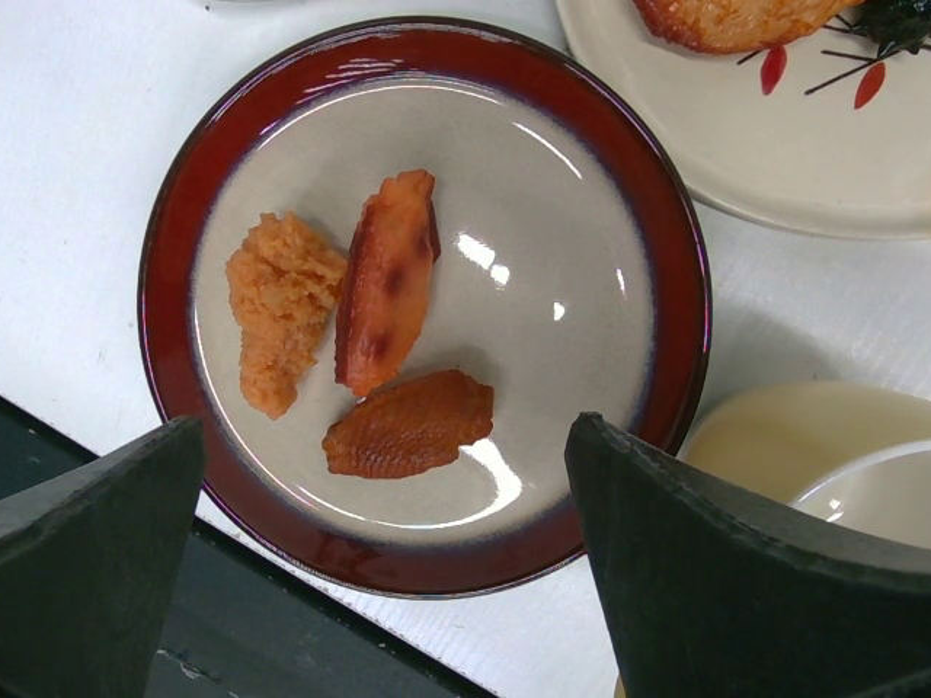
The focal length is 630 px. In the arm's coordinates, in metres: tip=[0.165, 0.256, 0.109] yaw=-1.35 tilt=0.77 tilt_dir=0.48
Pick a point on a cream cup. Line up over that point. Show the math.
Cream cup: at (850, 451)
Spot straight below the gripper: (439, 375)
Error right in the image ≈ 0.098 m
Error up in the image ≈ 0.001 m
Image right, in the arm's axes = (cos(yaw), sin(yaw)) = (cos(-1.35), sin(-1.35)) = (0.219, -0.976)
Image up, in the arm's axes = (-sin(yaw), cos(yaw)) = (0.976, 0.219)
Move = error right × image right + error up × image up = 0.098 × (0.219, -0.976) + 0.001 × (0.976, 0.219) = (0.022, -0.095) m
New position = tip + move = (0.165, 0.256) + (0.022, -0.095) = (0.187, 0.161) m
Distance to move = √(0.022² + (-0.095)²) = 0.098 m
Lined up already (within 0.02 m)? 0.098 ≥ 0.02, so no
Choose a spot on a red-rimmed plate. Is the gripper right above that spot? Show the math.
Red-rimmed plate: at (646, 247)
Spot straight below the gripper: (439, 375)
Error right in the image ≈ 0.067 m
Error up in the image ≈ 0.043 m
Image right, in the arm's axes = (cos(yaw), sin(yaw)) = (cos(-1.35), sin(-1.35)) = (0.219, -0.976)
Image up, in the arm's axes = (-sin(yaw), cos(yaw)) = (0.976, 0.219)
Move = error right × image right + error up × image up = 0.067 × (0.219, -0.976) + 0.043 × (0.976, 0.219) = (0.057, -0.056) m
New position = tip + move = (0.165, 0.256) + (0.057, -0.056) = (0.222, 0.200) m
Distance to move = √(0.057² + (-0.056)²) = 0.080 m
Lined up (within 0.02 m)? 0.080 ≥ 0.02, so no
